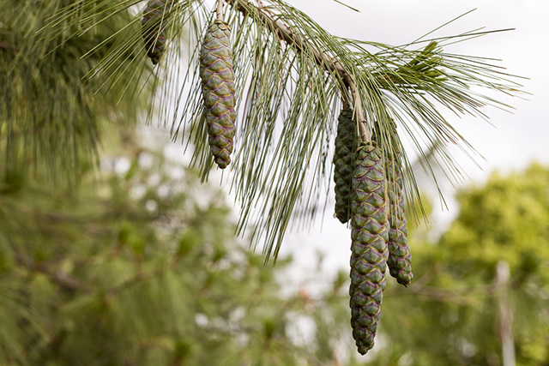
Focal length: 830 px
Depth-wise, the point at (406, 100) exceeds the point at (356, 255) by 7.2 in.
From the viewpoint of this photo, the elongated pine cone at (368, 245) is 31.2 in away.
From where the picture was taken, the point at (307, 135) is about 36.7 in away.
